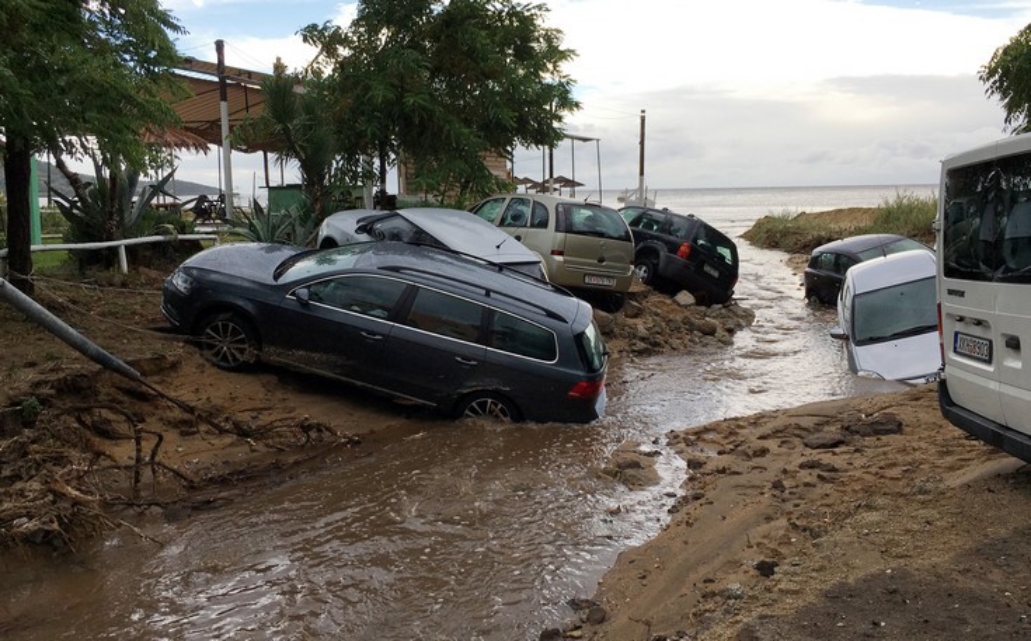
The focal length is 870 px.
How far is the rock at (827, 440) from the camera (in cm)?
709.4
